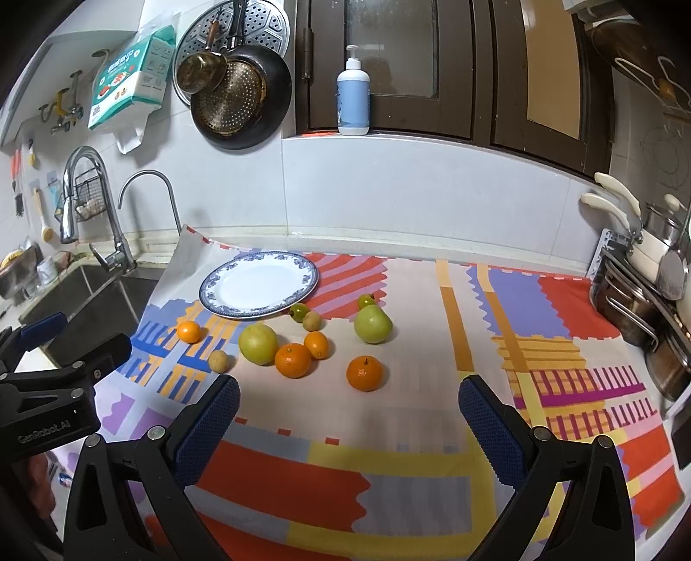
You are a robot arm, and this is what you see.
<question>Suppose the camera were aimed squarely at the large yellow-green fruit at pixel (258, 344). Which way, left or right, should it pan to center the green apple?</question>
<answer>Right</answer>
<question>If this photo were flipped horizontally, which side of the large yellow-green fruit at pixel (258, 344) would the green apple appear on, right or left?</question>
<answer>Left</answer>
